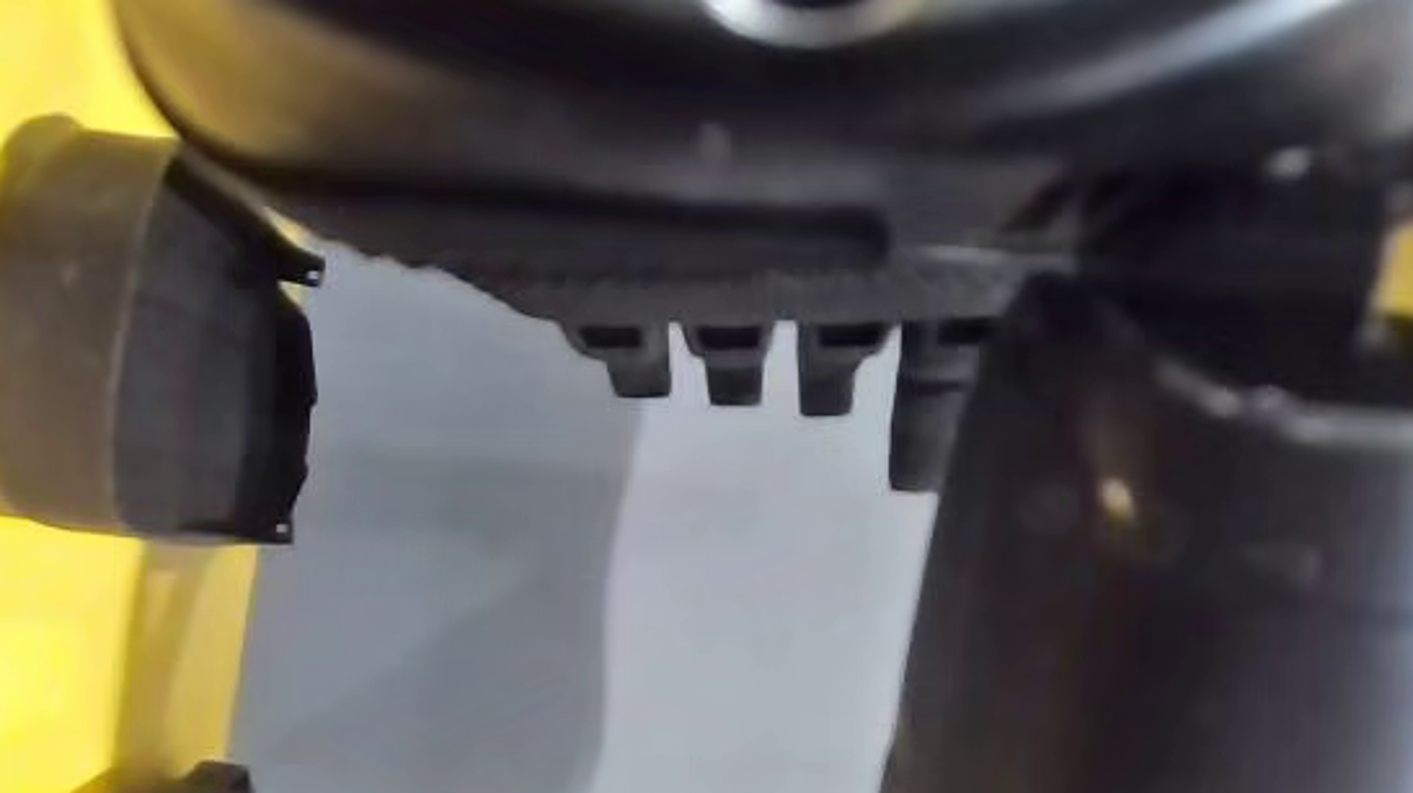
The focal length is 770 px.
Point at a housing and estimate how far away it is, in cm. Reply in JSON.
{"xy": [122, 339], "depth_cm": 22.6}
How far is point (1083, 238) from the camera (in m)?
0.05
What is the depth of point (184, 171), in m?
0.26
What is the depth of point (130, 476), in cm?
24.4
